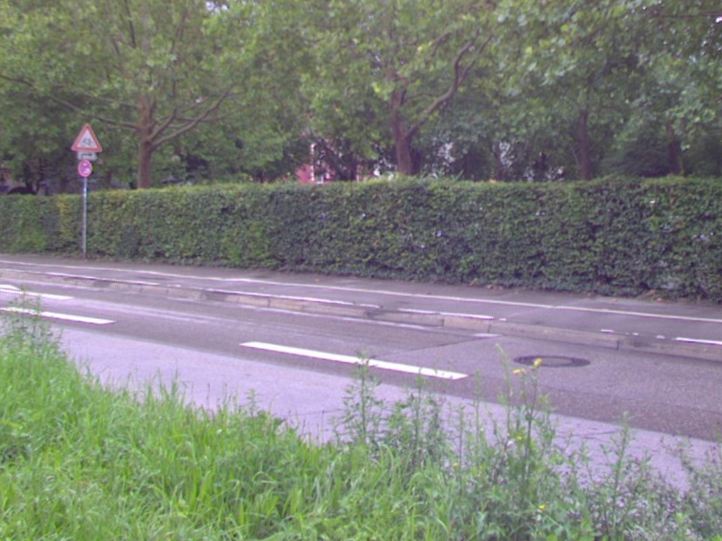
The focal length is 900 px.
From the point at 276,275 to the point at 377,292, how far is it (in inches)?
176

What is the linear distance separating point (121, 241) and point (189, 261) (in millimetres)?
3035

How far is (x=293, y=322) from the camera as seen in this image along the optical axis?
13.0m

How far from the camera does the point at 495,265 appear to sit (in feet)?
51.7

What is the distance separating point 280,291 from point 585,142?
3578 cm

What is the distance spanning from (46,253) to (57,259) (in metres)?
0.95

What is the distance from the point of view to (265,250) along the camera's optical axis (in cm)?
2012

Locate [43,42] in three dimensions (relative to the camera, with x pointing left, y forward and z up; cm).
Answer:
(945, 2696, 665)

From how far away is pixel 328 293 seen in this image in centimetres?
1590

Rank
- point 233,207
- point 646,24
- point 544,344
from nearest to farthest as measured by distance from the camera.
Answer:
point 544,344, point 646,24, point 233,207

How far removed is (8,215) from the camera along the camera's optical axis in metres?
28.7

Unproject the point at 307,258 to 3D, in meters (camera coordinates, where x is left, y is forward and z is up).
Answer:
(1.11, 19.18, 0.27)

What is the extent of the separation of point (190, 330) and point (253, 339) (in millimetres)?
1334

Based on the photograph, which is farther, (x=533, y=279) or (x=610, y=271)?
(x=533, y=279)

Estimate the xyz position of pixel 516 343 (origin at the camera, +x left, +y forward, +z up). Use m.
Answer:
(-1.89, 10.82, -0.85)

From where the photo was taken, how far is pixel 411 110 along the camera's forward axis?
2328 centimetres

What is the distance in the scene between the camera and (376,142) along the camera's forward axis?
26.5m

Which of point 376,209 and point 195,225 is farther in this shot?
point 195,225

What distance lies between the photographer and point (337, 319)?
13.3 m

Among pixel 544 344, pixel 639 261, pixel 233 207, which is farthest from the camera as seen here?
pixel 233 207

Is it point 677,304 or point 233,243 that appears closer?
point 677,304

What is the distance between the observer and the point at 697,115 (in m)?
34.3

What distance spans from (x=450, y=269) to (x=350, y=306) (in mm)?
3601
